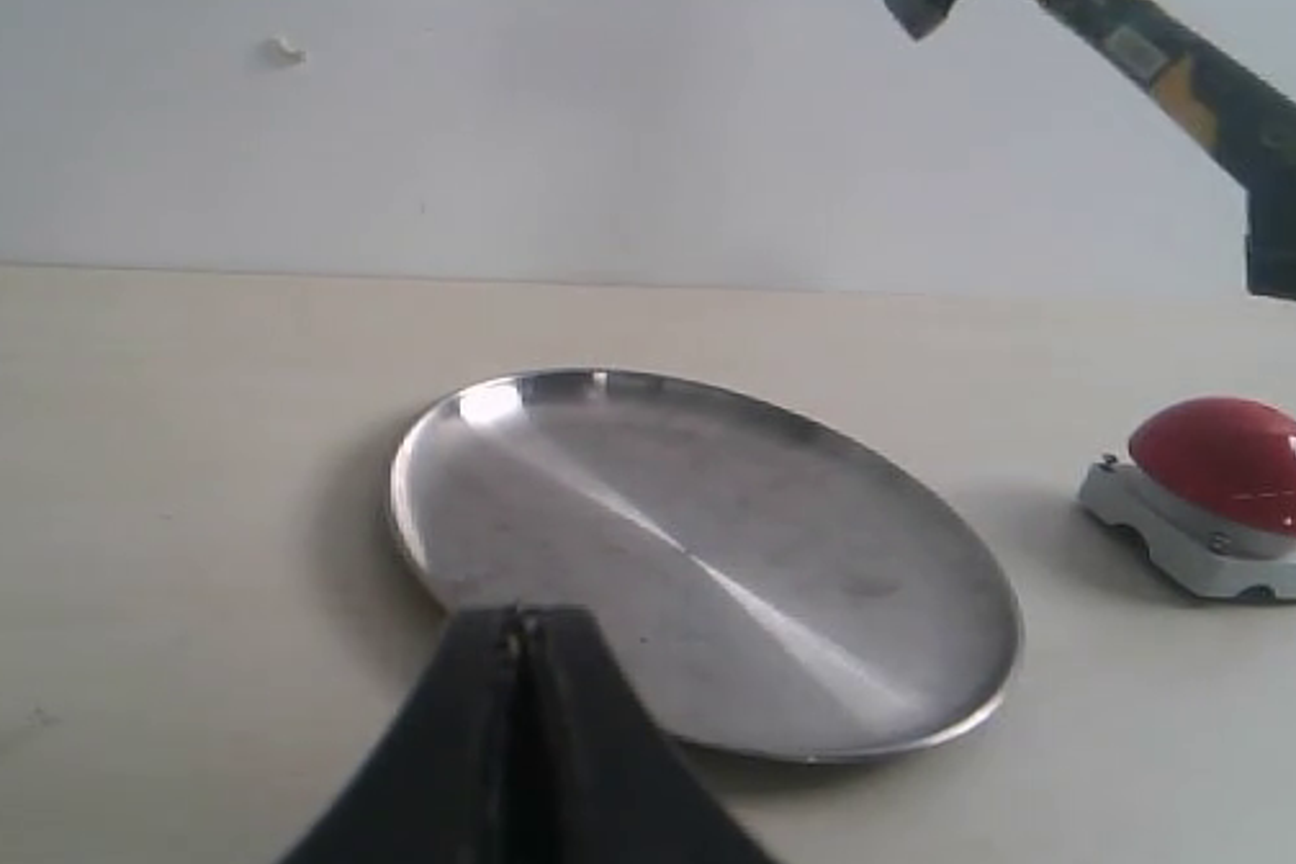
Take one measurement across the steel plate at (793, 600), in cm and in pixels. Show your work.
Actual size ~ 26.1 cm
Opposite edges: (432, 409), (991, 710)
Apparent size = sqrt((991 - 432)**2 + (710 - 409)**2) = 635 px
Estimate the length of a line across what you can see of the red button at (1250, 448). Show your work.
Actual size ~ 5.7 cm
Opposite edges: (1217, 515), (1271, 407)
Apparent size = sqrt((1271 - 1217)**2 + (515 - 407)**2) = 121 px
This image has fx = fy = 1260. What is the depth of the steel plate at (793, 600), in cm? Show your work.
Distance from the camera = focal length * actual size / apparent size = 1260 * 26.1 / 635 = 51.8 cm
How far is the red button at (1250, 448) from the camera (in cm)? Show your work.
Distance from the camera = focal length * actual size / apparent size = 1260 * 5.7 / 121 = 59.4 cm
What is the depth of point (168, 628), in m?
0.431
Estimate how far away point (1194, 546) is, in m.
0.567
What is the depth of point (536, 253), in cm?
75.3
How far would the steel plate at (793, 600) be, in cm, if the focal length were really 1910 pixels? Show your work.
Distance from the camera = focal length * actual size / apparent size = 1910 * 26.1 / 635 = 78.5 cm
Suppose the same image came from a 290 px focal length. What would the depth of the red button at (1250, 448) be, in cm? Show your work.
Distance from the camera = focal length * actual size / apparent size = 290 * 5.7 / 121 = 13.7 cm
